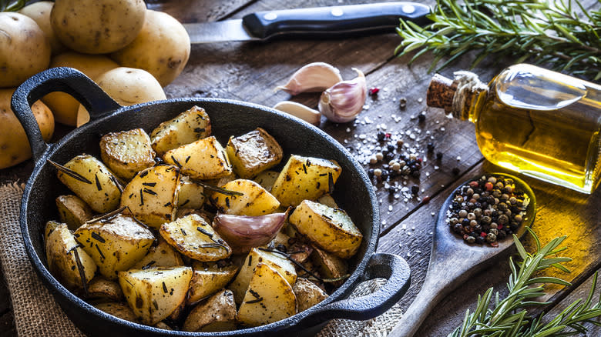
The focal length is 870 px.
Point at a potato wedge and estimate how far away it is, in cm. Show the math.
Location: (115, 243)
Edges: (77, 241), (152, 243)
Size in pixels = sqrt((152 - 77)^2 + (243 - 241)^2) = 75 px
Physical size: about 3.9 cm
Depth = focal length * physical size / size in pixels = 870 * 3.9 / 75 = 45.2 cm
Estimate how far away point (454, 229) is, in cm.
54.0
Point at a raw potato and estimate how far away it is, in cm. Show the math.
Location: (125, 88)
Edges: (79, 105), (156, 80)
Size in pixels = sqrt((156 - 79)^2 + (105 - 80)^2) = 81 px
Physical size: about 5.2 cm
Depth = focal length * physical size / size in pixels = 870 * 5.2 / 81 = 55.9 cm
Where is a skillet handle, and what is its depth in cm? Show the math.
Location: (373, 299)
Edges: (308, 325), (408, 266)
Size in pixels = sqrt((408 - 308)^2 + (325 - 266)^2) = 116 px
Physical size: about 5.7 cm
Depth = focal length * physical size / size in pixels = 870 * 5.7 / 116 = 42.8 cm
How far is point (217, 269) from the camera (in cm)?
45.9
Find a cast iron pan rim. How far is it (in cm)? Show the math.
Location: (149, 328)
Edges: (22, 221), (377, 233)
Size in pixels = sqrt((377 - 22)^2 + (233 - 221)^2) = 355 px
Physical size: about 17.7 cm
Depth = focal length * physical size / size in pixels = 870 * 17.7 / 355 = 43.4 cm
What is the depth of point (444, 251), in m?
0.526
